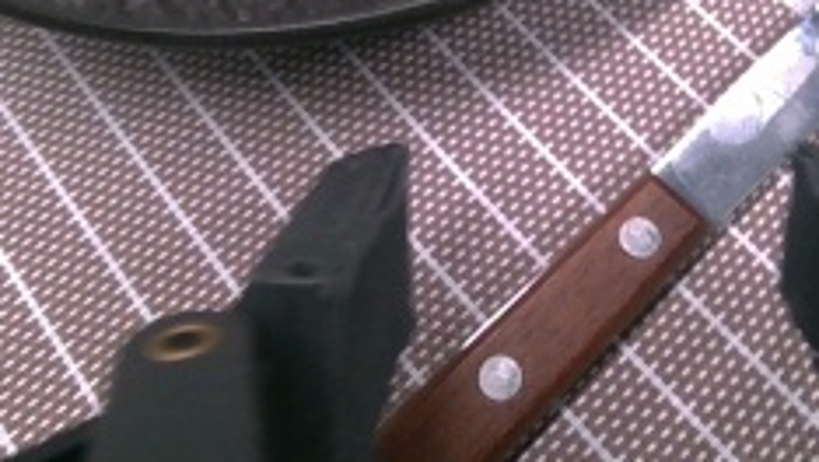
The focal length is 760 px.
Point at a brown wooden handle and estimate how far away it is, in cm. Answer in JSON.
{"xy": [453, 432], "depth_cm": 10.0}
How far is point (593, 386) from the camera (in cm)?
11.5
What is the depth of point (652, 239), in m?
0.116
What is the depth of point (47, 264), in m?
0.122
